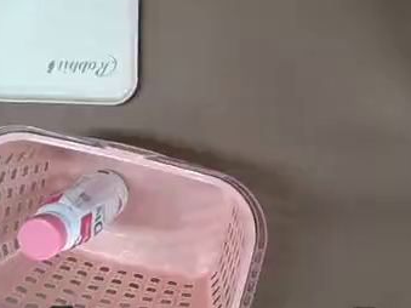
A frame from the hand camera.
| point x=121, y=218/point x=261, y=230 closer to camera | point x=261, y=230 |
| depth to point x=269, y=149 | 60.5 cm |
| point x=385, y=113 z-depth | 58.9 cm |
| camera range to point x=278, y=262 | 62.2 cm |
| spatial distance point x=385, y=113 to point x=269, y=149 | 15.7 cm |
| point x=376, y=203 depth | 60.3 cm |
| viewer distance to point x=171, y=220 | 61.5 cm |
